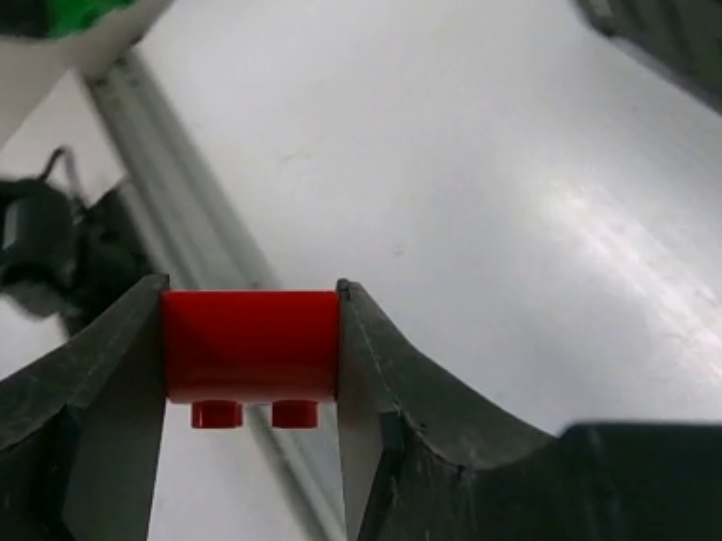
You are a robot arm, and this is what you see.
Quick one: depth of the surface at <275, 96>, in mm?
590
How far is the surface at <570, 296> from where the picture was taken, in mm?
423
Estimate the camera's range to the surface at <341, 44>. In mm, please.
568
